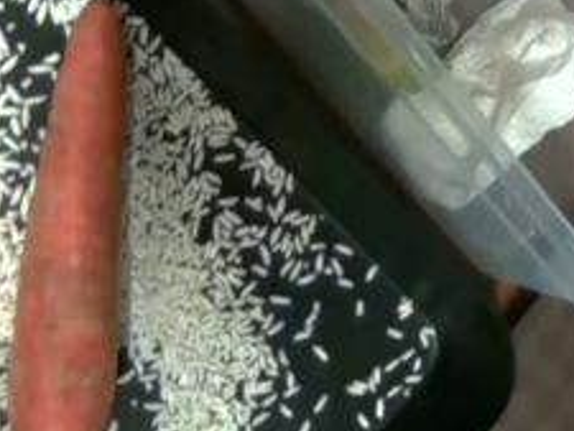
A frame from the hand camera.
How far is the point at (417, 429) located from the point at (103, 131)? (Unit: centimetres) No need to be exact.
Best guess: 15 centimeters.
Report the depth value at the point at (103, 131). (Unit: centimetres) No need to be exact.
The depth is 25 centimeters.
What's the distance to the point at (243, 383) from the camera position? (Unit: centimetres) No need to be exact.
Maybe 29 centimeters.
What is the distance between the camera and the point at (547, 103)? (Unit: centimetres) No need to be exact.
The point at (547, 103) sits about 29 centimeters away.
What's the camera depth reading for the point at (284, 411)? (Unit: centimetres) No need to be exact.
Looks like 29 centimeters.
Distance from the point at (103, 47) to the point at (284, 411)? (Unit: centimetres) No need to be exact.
Close to 13 centimeters.
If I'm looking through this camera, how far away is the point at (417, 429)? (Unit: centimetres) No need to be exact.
30 centimeters from the camera.
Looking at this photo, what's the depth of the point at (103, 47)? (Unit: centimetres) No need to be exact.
Roughly 26 centimeters.
